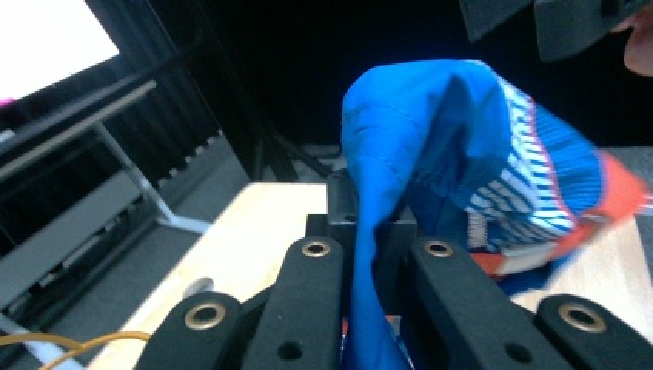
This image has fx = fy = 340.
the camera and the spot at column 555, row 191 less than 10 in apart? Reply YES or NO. YES
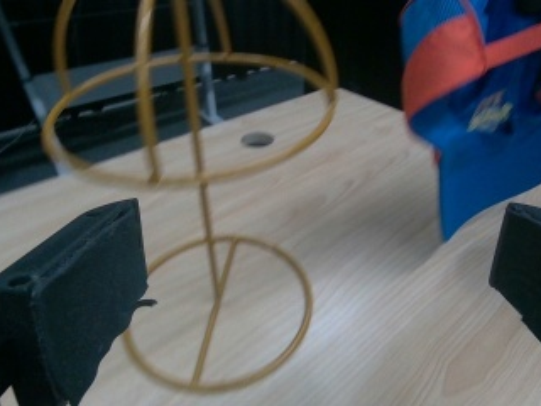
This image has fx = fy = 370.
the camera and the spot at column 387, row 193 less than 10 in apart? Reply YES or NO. NO
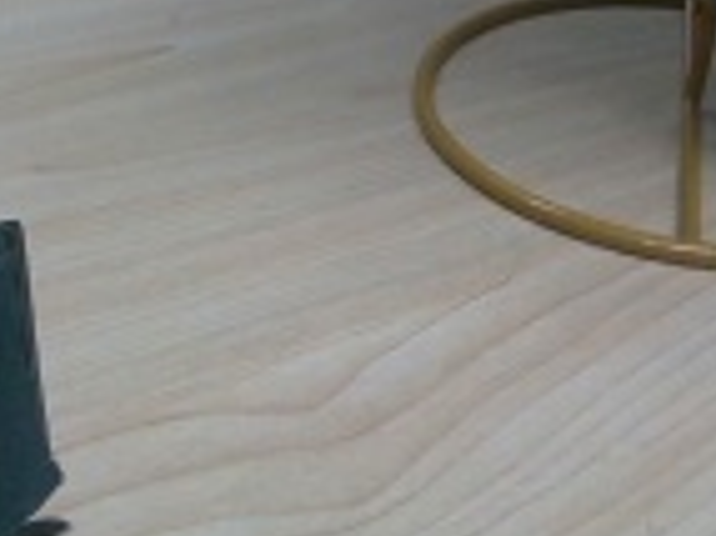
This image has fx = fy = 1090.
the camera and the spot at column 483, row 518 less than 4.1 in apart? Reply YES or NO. NO
